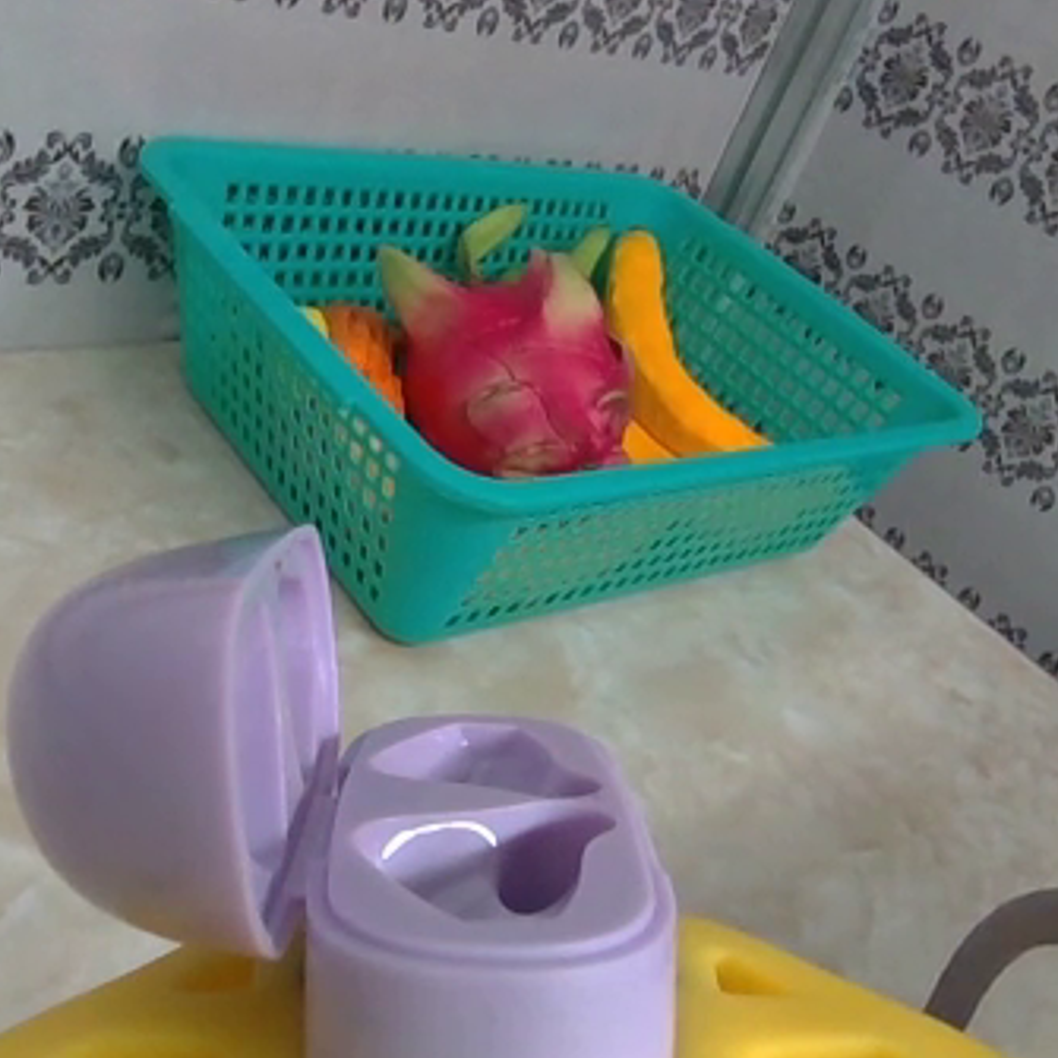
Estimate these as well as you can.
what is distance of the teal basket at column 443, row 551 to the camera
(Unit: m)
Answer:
That's 0.44 metres.
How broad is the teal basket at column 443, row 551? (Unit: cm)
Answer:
Best guess: 36 centimetres.
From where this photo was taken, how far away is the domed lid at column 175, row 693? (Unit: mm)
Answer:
Somewhere near 64 millimetres.
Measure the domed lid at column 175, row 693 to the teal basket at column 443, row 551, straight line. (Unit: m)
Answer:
Estimated: 0.38 metres.
